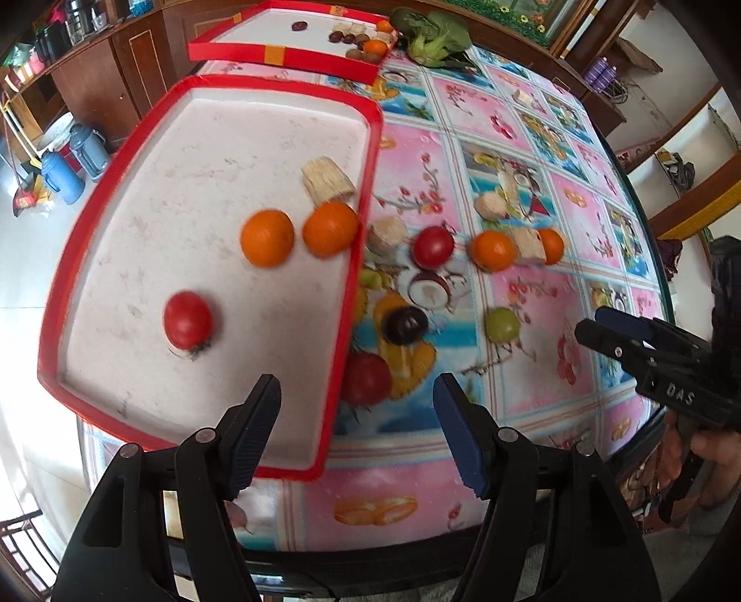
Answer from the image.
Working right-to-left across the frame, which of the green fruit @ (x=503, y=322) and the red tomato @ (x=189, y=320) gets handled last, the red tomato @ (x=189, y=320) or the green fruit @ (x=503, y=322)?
The red tomato

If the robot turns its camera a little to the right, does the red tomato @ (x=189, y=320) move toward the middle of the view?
No

